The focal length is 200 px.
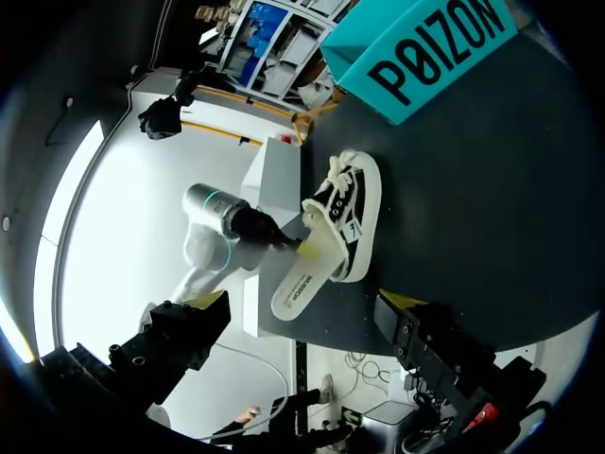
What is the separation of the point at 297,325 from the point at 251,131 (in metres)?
2.385

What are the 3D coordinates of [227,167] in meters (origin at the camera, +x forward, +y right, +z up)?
(1.922, -0.791, 0.592)

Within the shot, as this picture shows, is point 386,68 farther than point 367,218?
No

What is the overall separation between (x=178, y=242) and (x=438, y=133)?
5.862ft

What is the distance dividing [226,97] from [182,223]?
148.8cm

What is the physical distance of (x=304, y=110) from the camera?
236.0cm

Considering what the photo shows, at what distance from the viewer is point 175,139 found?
1721mm

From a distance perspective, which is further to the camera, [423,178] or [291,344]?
[291,344]

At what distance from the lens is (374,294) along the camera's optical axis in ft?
1.036

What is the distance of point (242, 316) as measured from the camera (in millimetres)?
1541

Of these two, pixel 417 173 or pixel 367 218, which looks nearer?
pixel 417 173

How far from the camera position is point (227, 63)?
187.0 cm

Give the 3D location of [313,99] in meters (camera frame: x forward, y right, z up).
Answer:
(2.283, 0.134, 1.658)

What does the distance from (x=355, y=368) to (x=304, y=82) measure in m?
3.030

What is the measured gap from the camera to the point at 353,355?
116.9cm

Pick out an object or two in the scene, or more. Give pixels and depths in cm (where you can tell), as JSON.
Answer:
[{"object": "sneaker", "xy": [348, 209], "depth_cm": 33.4}, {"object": "shoebox", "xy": [426, 52]}]

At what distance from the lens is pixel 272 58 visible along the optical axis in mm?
1627

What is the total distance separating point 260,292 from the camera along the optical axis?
0.836 meters
